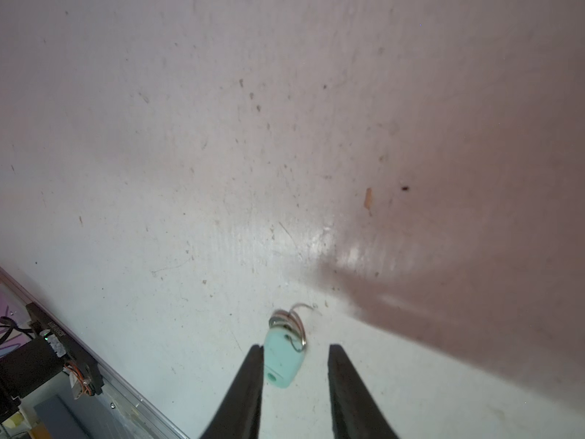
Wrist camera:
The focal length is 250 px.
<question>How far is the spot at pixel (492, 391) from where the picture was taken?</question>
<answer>approx. 88 mm</answer>
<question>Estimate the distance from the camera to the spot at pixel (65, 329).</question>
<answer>approx. 373 mm</answer>
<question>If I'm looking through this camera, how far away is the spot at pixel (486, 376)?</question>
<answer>approx. 87 mm</answer>
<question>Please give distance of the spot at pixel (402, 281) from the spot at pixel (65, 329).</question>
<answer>approx. 497 mm</answer>
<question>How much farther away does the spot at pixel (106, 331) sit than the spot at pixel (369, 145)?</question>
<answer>approx. 198 mm</answer>
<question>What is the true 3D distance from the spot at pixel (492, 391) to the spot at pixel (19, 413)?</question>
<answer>approx. 1004 mm</answer>
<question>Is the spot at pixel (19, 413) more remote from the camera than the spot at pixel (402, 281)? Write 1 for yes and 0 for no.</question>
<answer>1</answer>
